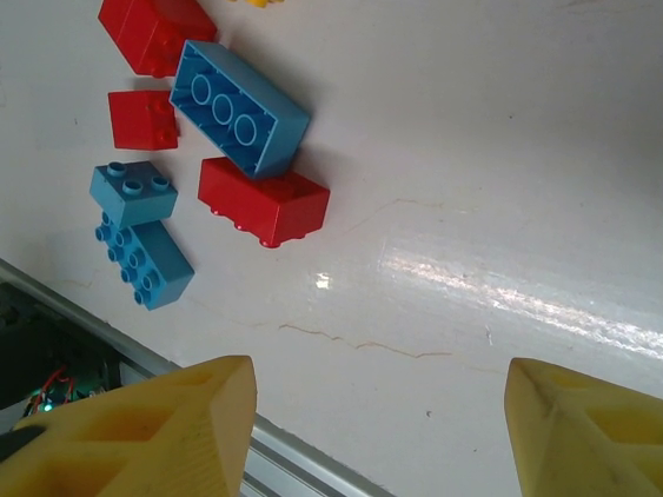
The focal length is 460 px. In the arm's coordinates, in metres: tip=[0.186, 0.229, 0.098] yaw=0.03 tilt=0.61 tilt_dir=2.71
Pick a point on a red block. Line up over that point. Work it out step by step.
Red block: at (150, 13)
Spot straight below the gripper: (510, 266)
Gap right in the image: about -0.152 m
Gap up in the image: about 0.097 m
Image right, in the arm's axes = (cos(yaw), sin(yaw)) = (cos(0.03), sin(0.03)) = (1.000, 0.030)
Image up, in the arm's axes = (-sin(yaw), cos(yaw)) = (-0.030, 1.000)
Move = gap right * image right + gap up * image up = -0.152 * (1.000, 0.030) + 0.097 * (-0.030, 1.000) = (-0.155, 0.092) m
Goal = tip + move = (0.186, 0.229) + (-0.155, 0.092) = (0.031, 0.321) m
Length of the move = sqrt((-0.155)^2 + 0.092^2) = 0.180 m
Already lined up (within 0.02 m)? 0.180 >= 0.02, so no
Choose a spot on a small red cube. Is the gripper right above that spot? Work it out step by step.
Small red cube: at (143, 114)
Spot straight below the gripper: (510, 266)
Gap right in the image: about -0.192 m
Gap up in the image: about 0.054 m
Image right, in the arm's axes = (cos(yaw), sin(yaw)) = (cos(0.03), sin(0.03)) = (1.000, 0.030)
Image up, in the arm's axes = (-sin(yaw), cos(yaw)) = (-0.030, 1.000)
Move = gap right * image right + gap up * image up = -0.192 * (1.000, 0.030) + 0.054 * (-0.030, 1.000) = (-0.194, 0.048) m
Goal = tip + move = (0.186, 0.229) + (-0.194, 0.048) = (-0.008, 0.277) m
Length of the move = sqrt((-0.194)^2 + 0.048^2) = 0.200 m
Lined up (within 0.02 m)? 0.200 >= 0.02, so no
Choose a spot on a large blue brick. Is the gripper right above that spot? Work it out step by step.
Large blue brick: at (156, 267)
Spot straight below the gripper: (510, 266)
Gap right in the image: about -0.193 m
Gap up in the image: about -0.030 m
Image right, in the arm's axes = (cos(yaw), sin(yaw)) = (cos(0.03), sin(0.03)) = (1.000, 0.030)
Image up, in the arm's axes = (-sin(yaw), cos(yaw)) = (-0.030, 1.000)
Move = gap right * image right + gap up * image up = -0.193 * (1.000, 0.030) + (-0.030) * (-0.030, 1.000) = (-0.192, -0.036) m
Goal = tip + move = (0.186, 0.229) + (-0.192, -0.036) = (-0.006, 0.193) m
Length of the move = sqrt((-0.192)^2 + (-0.036)^2) = 0.195 m
Lined up (within 0.02 m)? 0.195 >= 0.02, so no
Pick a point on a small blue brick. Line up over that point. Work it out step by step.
Small blue brick: at (257, 126)
Spot straight below the gripper: (510, 266)
Gap right in the image: about -0.100 m
Gap up in the image: about 0.049 m
Image right, in the arm's axes = (cos(yaw), sin(yaw)) = (cos(0.03), sin(0.03)) = (1.000, 0.030)
Image up, in the arm's axes = (-sin(yaw), cos(yaw)) = (-0.030, 1.000)
Move = gap right * image right + gap up * image up = -0.100 * (1.000, 0.030) + 0.049 * (-0.030, 1.000) = (-0.101, 0.046) m
Goal = tip + move = (0.186, 0.229) + (-0.101, 0.046) = (0.085, 0.275) m
Length of the move = sqrt((-0.101)^2 + 0.046^2) = 0.111 m
Already lined up (within 0.02 m)? 0.111 >= 0.02, so no
